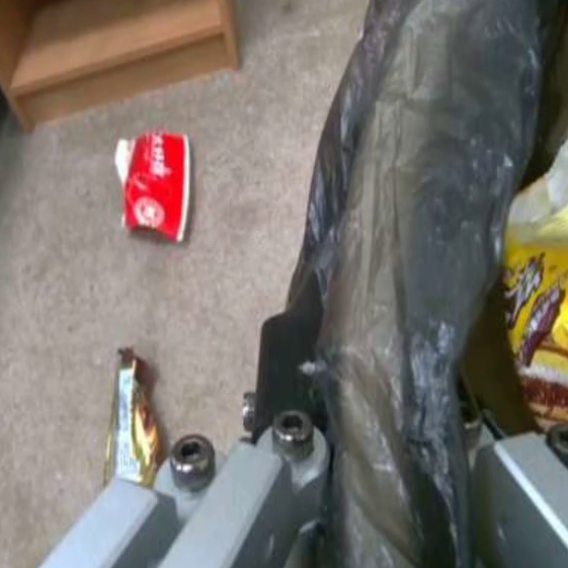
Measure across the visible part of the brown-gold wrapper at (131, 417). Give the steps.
Physical span ≈ 5.3 cm
Edge pixels: (111, 416), (155, 419)
Apparent span = √((155 − 111)² + (419 − 416)²) = 44 px
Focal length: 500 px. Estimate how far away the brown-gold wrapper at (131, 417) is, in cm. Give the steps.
Distance = focal length × physical span ÷ apparent span = 500 × 5.3 ÷ 44 = 60.2 cm
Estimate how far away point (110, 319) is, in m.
0.68
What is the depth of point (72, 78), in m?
0.87
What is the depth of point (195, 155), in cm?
79.8
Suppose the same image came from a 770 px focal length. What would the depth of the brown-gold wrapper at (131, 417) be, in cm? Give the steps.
Distance = focal length × physical span ÷ apparent span = 770 × 5.3 ÷ 44 = 92.8 cm
